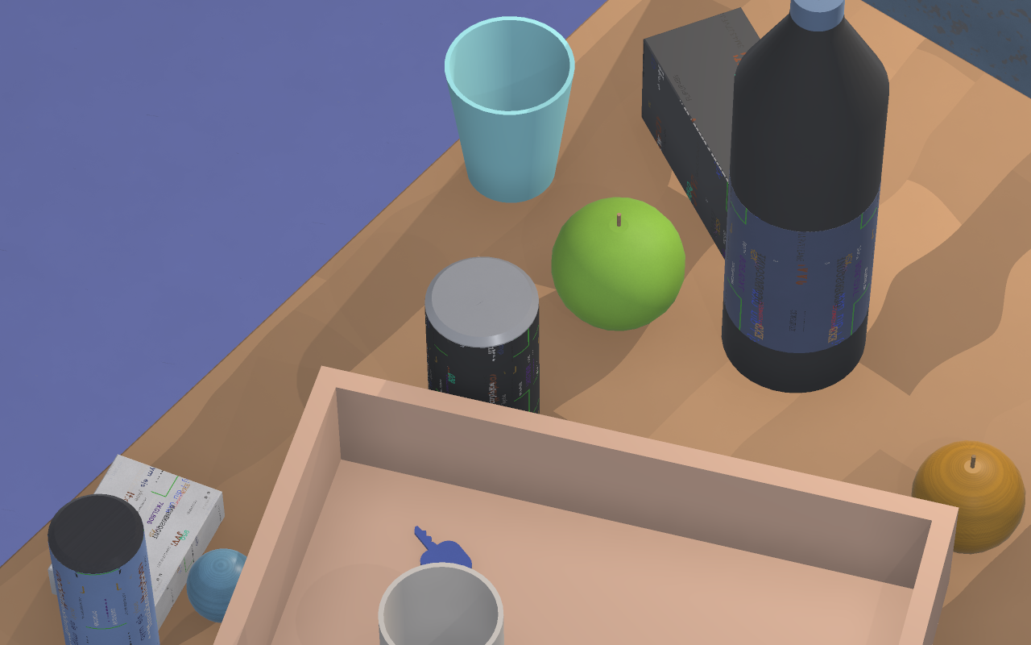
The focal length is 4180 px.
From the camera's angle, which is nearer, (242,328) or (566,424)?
(566,424)

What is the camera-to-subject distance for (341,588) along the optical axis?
2.433m

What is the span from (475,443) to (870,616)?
25.0 cm

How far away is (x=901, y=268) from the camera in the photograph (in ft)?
8.456

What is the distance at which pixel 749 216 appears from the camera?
2.410 metres

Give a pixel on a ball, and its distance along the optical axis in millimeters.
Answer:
[214, 582], 2392 millimeters

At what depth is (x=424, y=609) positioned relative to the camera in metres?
2.359

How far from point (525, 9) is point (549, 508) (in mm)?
1557

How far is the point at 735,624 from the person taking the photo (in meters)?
2.415

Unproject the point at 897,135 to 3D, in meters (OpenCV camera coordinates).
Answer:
(0.242, -0.118, 2.643)

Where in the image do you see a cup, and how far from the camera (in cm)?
[510, 104], 262.3 cm

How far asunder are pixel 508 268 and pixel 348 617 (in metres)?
0.222

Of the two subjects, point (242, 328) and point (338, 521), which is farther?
point (242, 328)

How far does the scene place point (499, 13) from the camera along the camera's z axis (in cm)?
396.7

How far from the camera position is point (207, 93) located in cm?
390.9

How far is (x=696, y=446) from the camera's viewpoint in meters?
2.497

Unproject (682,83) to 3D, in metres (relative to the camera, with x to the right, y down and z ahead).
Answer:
(0.103, -0.147, 2.570)

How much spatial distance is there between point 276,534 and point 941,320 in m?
0.453

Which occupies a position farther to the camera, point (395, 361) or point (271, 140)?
point (271, 140)
